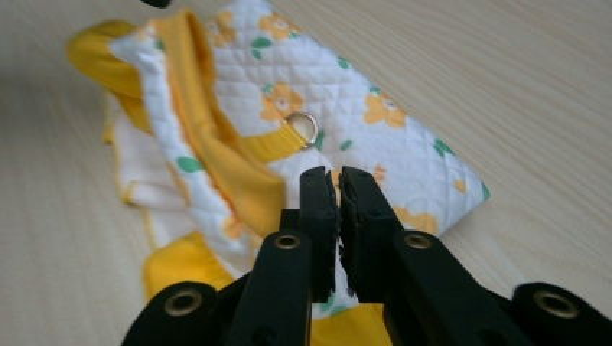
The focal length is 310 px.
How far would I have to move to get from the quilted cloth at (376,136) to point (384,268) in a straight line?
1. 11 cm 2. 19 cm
1
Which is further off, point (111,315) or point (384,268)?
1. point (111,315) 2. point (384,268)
1
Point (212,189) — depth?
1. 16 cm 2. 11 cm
2
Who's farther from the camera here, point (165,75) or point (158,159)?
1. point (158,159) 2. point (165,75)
1
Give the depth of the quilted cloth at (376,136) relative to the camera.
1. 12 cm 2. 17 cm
2
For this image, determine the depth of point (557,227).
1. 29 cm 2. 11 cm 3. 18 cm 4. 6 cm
3
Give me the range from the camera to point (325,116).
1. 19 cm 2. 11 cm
1
